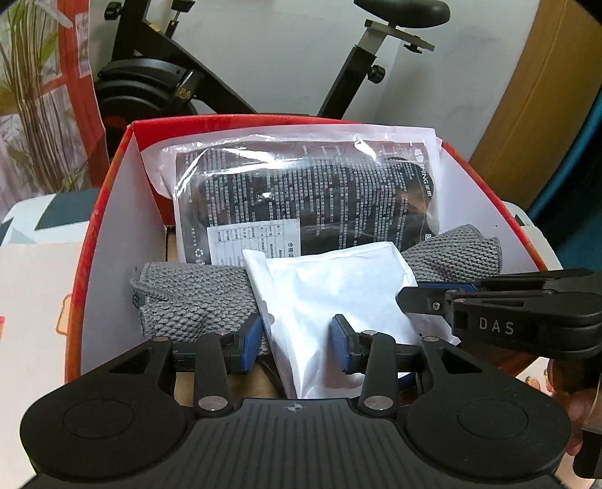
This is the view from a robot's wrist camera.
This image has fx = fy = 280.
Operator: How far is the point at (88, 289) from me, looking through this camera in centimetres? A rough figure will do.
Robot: 9 cm.
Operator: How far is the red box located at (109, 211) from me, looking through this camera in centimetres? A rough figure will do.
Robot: 12 cm.
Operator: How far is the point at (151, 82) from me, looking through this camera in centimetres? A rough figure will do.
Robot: 51 cm.
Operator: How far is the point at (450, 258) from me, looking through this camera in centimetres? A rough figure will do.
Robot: 20 cm.
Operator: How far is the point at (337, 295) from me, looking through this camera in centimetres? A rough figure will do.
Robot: 17 cm.
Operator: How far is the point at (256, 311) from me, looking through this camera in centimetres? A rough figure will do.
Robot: 15 cm.
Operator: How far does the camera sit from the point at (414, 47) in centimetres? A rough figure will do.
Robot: 55 cm.
